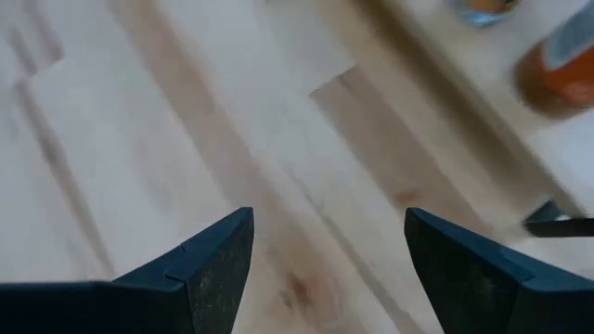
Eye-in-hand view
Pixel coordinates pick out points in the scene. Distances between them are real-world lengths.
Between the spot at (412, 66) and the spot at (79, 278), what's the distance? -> They're about 26.6 centimetres apart.
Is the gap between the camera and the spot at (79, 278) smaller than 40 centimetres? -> Yep
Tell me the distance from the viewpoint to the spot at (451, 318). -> 7.9 centimetres from the camera.
